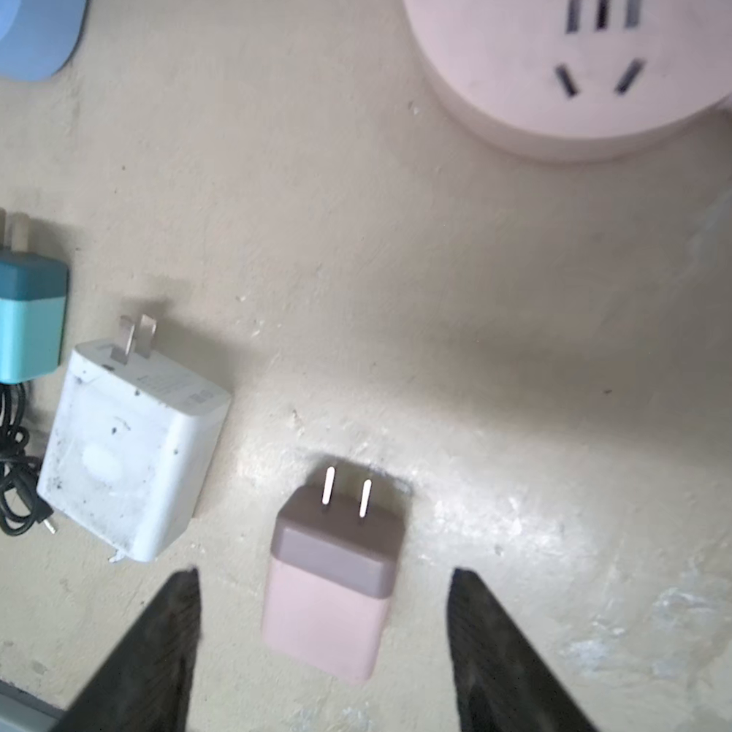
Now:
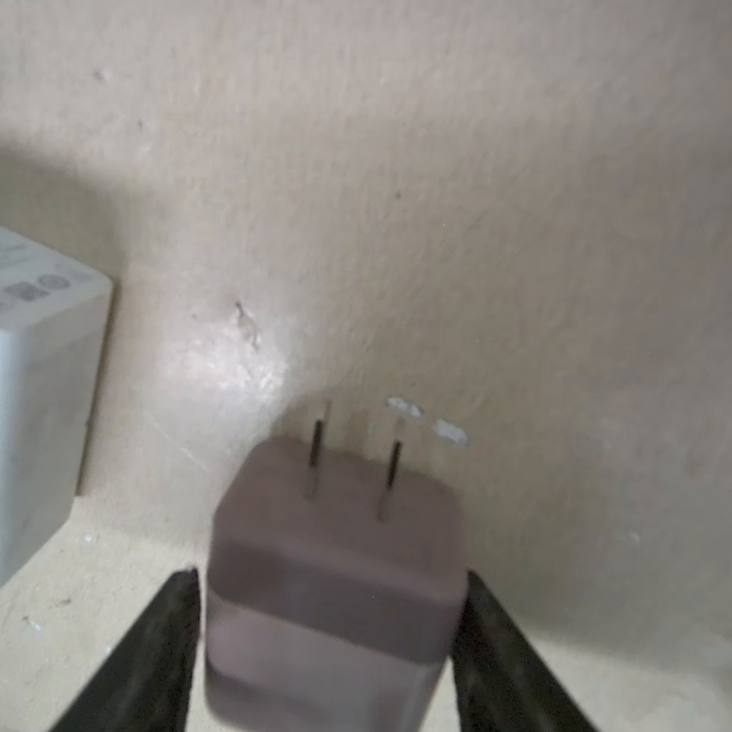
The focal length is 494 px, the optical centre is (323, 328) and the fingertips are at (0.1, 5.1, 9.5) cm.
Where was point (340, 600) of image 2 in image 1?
[334, 562]
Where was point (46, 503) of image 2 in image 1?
[182, 515]
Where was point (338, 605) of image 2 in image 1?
[333, 565]
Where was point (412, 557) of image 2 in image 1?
[373, 544]
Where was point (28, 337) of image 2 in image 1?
[202, 419]
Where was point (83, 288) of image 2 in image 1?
[220, 397]
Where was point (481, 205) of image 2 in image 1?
[413, 371]
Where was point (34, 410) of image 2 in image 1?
[193, 457]
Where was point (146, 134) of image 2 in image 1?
[257, 326]
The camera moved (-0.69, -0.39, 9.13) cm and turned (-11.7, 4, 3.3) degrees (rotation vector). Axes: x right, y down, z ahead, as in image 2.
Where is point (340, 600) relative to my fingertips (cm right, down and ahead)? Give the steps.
Match in image 1: (334, 562)
Lens distortion: small
Without the rotation = (334, 562) rotated by (11.7, -4, -3.3) degrees = (310, 448)
Shift in y = 448 - 600 = -152 px
Pixels from centre = 448 - 328 = 120 px
Depth = (focal length × move down - pixels from centre × move ahead) / shift = (494 × (-0.39) - 120 × 9.13) / (-152) = (-192.66 - 1095.6) / (-152) = -1288.26 / (-152) = 8.5 cm
Right of the camera ≈ 0.3 cm
Down from the camera ≈ 4.4 cm
From the fingertips = (right, down, depth) - fingertips = (0.3, 4.4, 8.5) - (0.1, 5.1, 9.5) = (0.2, -0.7, -1.0) cm
Would closing now pinch that exact spot? maybe
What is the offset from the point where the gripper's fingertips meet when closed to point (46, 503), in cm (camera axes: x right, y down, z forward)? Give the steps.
Match in image 1: (182, 515)
Lens distortion: small
Without the rotation = (182, 515) rotated by (11.7, -4, -3.3) degrees = (161, 418)
Shift in x = 161 - 46 = 115 px
Pixels from centre = 161 - 323 = -162 px
Depth = (focal length × move right - pixels from centre × move ahead) / shift = (494 × (-0.69) - (-162) × 9.13) / 115 = (-340.86 - (-1479.06)) / 115 = 1138.2 / 115 = 9.9 cm
Right of the camera ≈ -5.6 cm
Down from the camera ≈ 3.3 cm
From the fingertips = (right, down, depth) - fingertips = (-5.6, 3.3, 9.9) - (0.1, 5.1, 9.5) = (-5.7, -1.8, 0.4) cm
Would closing now pinch that exact spot? no
